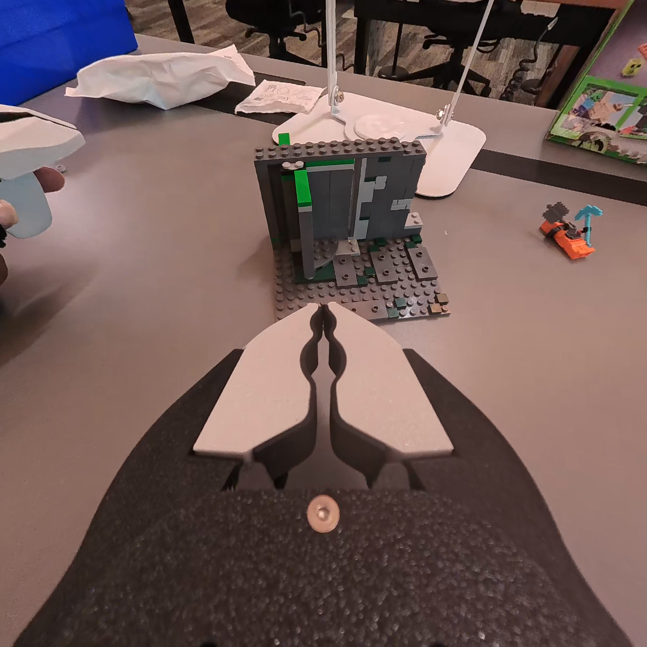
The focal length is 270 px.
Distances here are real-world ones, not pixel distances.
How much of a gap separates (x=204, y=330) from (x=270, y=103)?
1.115 ft

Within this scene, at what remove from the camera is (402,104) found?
1.250 ft

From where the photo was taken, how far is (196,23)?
2.880m

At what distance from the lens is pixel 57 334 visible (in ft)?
0.632

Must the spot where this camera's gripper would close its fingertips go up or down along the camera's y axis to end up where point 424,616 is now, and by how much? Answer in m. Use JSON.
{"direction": "down", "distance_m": 0.050}

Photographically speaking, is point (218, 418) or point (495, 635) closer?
point (495, 635)

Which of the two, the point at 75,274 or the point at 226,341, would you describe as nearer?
the point at 226,341

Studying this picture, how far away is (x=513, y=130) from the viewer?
346 millimetres

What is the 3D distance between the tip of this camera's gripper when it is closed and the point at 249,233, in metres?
0.142

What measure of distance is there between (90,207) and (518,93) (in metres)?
2.943

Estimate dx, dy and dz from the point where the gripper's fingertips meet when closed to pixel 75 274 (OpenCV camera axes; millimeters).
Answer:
(-201, -31, 77)

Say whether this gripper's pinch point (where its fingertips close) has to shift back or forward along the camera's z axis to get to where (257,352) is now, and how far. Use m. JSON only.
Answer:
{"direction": "back", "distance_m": 0.050}

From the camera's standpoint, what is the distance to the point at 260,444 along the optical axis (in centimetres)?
6.5

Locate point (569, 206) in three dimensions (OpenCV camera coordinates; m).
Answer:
(0.244, -0.116, 0.269)

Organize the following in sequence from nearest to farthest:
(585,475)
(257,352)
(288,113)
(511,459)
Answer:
(511,459), (257,352), (585,475), (288,113)

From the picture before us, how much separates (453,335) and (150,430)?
0.187m

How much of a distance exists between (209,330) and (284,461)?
0.484 ft

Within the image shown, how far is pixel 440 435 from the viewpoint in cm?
6.7

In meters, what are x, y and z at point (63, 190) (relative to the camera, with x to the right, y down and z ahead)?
(-0.266, -0.136, 0.277)

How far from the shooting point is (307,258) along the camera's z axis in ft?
0.635

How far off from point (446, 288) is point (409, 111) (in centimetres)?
29.4

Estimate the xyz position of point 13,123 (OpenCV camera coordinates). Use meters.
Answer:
(-0.167, -0.107, 0.146)

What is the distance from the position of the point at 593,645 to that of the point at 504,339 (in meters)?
0.183

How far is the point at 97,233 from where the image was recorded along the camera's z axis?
246 millimetres

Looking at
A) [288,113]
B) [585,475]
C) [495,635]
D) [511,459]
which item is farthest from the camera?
[288,113]

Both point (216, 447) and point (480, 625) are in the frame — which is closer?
point (480, 625)

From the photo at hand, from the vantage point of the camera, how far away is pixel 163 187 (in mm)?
280
